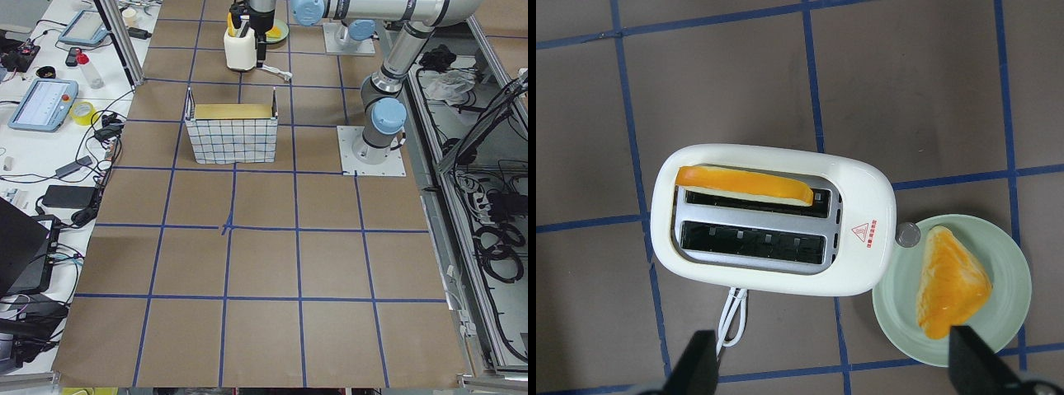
In this image, the depth of the grey knob at (907, 236) is roughly 35.8 centimetres.
Relative to the camera, the spot at (964, 320) sits at a depth of 47.7 centimetres.
The depth of the spot at (957, 36) is 47.8 centimetres.
Of the spot at (1042, 88) and the spot at (675, 174), the one farther from the camera is the spot at (1042, 88).
A string stretched from the spot at (628, 26) to the grey knob at (907, 236) would measure 43.5 centimetres.
The spot at (775, 273) lies at roughly 34.0 centimetres from the camera.
The distance of the spot at (1042, 88) from the spot at (775, 273) is about 41.0 centimetres.
